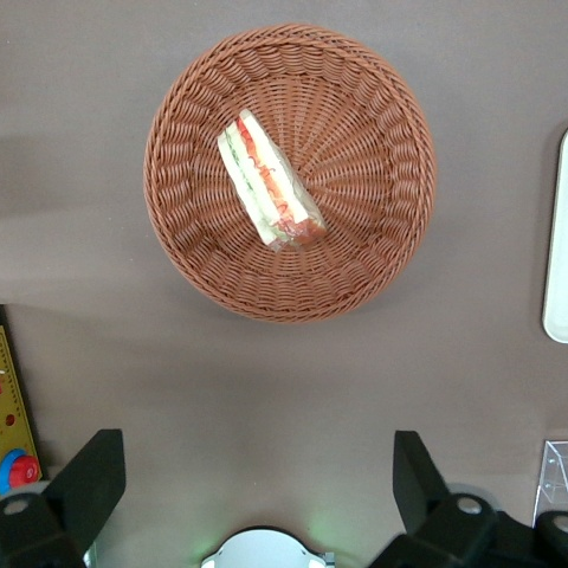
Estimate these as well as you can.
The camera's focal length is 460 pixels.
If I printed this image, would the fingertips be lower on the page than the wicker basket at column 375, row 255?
Yes.

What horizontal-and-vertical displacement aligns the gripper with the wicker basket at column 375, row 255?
10.1 centimeters right; 3.3 centimeters up.

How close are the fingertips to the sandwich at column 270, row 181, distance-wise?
29.2 centimeters.

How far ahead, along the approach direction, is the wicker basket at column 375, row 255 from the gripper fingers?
35.3 centimeters.

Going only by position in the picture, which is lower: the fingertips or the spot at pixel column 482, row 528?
The spot at pixel column 482, row 528.

